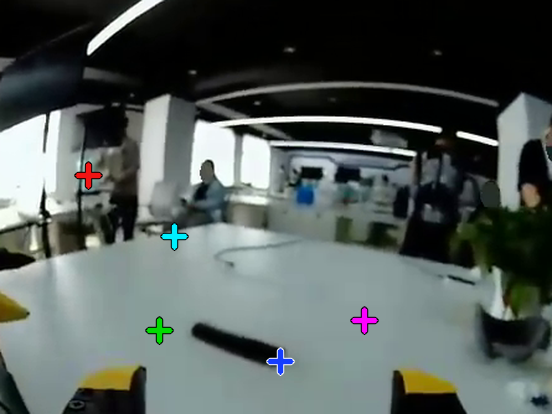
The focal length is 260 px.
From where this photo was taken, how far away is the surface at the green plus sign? 0.357 metres.
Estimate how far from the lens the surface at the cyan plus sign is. 1.016 metres.
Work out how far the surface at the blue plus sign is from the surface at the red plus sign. 1.975 metres.
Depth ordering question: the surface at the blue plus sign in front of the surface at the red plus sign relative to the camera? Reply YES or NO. YES.
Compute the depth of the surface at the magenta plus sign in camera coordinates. 0.455 metres.
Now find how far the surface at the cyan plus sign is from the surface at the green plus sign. 0.703 metres.
